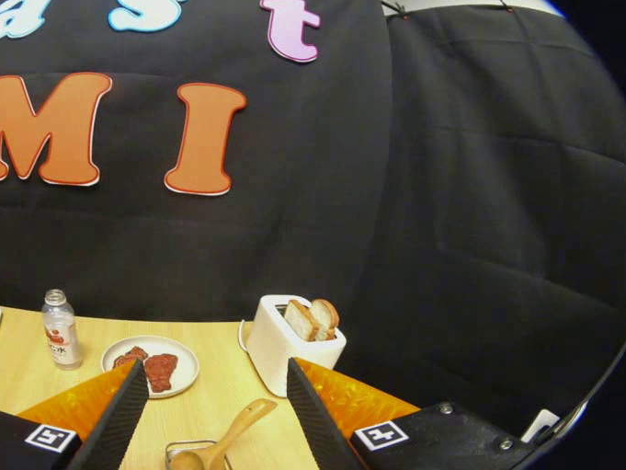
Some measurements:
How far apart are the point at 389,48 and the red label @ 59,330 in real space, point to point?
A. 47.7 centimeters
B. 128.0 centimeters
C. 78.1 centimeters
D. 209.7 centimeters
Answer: B. 128.0 centimeters
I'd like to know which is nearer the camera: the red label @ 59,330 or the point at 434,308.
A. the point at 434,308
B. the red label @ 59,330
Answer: B. the red label @ 59,330
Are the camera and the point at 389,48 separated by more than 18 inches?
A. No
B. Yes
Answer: B. Yes
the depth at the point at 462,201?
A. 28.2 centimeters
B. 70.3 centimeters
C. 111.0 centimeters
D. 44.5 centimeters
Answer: B. 70.3 centimeters
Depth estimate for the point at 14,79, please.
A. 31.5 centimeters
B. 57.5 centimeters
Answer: A. 31.5 centimeters
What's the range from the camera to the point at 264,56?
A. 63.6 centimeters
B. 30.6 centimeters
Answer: A. 63.6 centimeters
